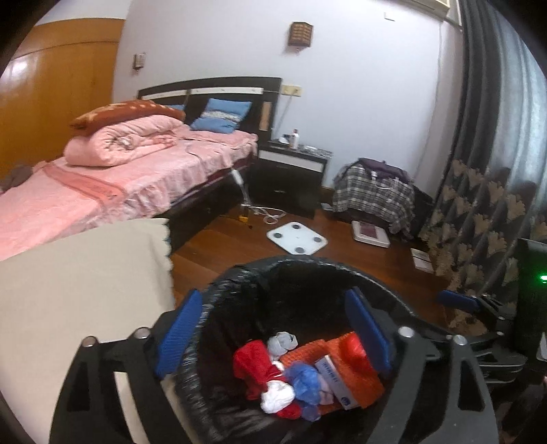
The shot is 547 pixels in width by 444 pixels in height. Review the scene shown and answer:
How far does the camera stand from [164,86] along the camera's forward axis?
1705 mm

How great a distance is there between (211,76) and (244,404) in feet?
7.484

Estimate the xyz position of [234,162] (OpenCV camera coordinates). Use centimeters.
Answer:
(-27.4, -49.4, 138.7)

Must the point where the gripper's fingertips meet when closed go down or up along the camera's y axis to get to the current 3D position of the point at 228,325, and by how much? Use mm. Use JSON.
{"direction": "down", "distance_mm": 86}

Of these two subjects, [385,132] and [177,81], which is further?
[177,81]

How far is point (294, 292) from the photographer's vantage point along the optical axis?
0.339m

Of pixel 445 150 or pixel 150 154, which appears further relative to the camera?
pixel 445 150

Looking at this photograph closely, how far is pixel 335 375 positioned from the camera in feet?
0.827

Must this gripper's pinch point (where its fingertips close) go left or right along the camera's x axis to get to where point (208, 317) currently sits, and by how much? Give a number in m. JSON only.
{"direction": "left", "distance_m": 0.073}

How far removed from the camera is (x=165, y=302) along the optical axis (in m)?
0.267

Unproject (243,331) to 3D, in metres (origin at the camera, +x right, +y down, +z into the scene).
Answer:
(-0.045, 0.148, 0.290)

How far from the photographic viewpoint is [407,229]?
1392 millimetres

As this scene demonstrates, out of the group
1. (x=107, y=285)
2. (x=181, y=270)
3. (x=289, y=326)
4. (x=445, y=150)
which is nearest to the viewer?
(x=107, y=285)

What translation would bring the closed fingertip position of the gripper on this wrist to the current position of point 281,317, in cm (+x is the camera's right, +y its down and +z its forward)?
(1.4, 11.5, 22.2)

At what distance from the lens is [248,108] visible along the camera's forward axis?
4.950 feet

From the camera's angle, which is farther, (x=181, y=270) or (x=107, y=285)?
(x=181, y=270)

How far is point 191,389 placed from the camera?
136 millimetres

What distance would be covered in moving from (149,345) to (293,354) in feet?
1.075

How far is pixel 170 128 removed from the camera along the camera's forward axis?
44.94 inches

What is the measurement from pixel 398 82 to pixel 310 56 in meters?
0.751

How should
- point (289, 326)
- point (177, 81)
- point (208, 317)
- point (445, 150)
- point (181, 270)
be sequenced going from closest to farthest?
point (208, 317)
point (289, 326)
point (181, 270)
point (445, 150)
point (177, 81)

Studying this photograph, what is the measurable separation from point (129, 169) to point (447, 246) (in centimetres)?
187.9

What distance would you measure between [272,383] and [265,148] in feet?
4.632

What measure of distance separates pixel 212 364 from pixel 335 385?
192 mm

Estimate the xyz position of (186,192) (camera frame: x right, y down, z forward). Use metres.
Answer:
(-0.464, -0.214, 1.035)

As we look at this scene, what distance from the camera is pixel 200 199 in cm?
114.9

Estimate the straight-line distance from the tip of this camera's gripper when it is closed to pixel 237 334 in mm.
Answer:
192
